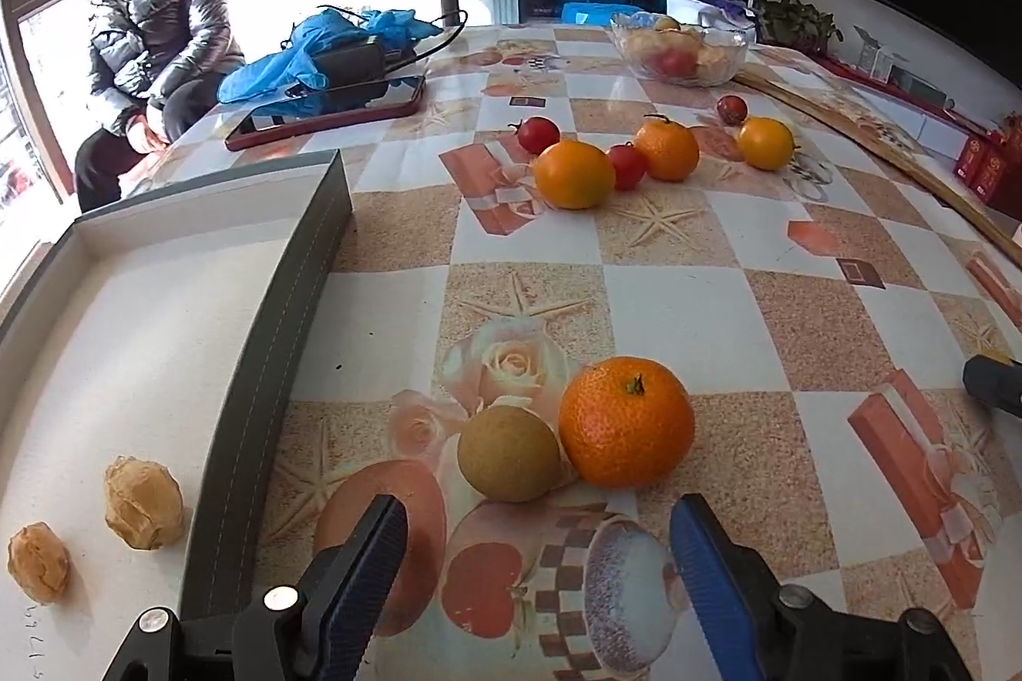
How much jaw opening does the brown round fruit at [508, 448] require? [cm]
roughly 3 cm
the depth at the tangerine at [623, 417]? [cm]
roughly 12 cm
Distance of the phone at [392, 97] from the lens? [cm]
roughly 30 cm
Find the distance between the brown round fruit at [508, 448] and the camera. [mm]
roughly 118 mm
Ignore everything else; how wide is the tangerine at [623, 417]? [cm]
roughly 4 cm
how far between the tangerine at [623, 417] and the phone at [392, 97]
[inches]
roughly 12 in
